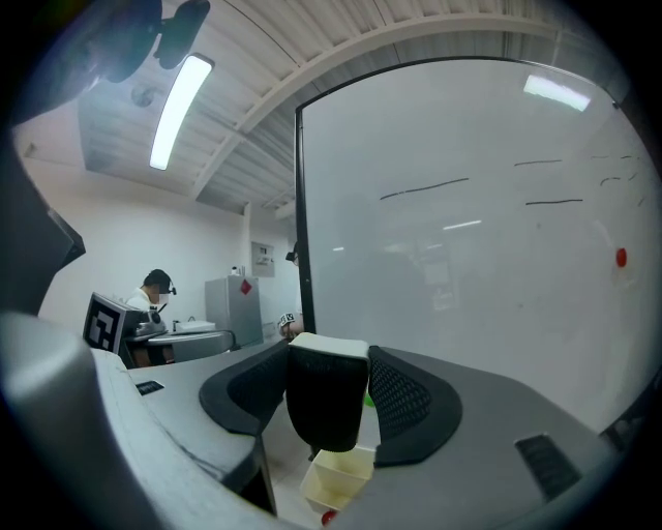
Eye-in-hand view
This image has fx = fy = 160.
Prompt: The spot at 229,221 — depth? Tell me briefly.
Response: About 270.3 centimeters from the camera.

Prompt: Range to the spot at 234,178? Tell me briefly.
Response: About 219.1 centimeters from the camera.

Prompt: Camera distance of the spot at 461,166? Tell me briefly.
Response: It's about 16.4 centimeters away.

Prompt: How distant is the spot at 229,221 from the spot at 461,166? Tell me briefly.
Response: Just about 341.3 centimeters.

